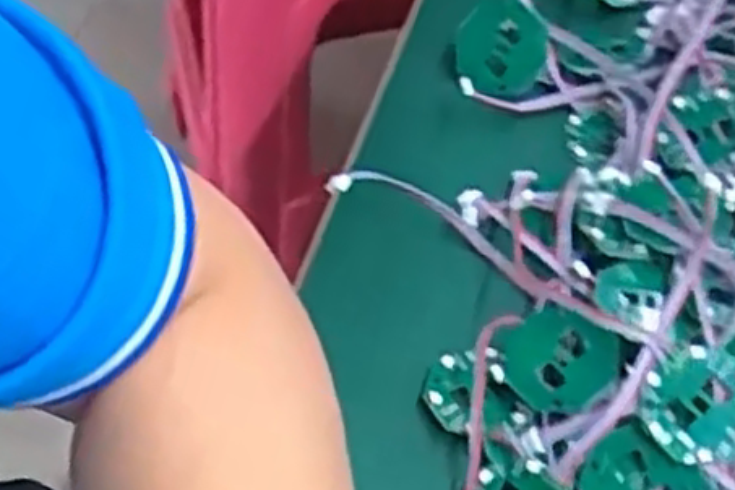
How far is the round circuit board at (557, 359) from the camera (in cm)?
33.9
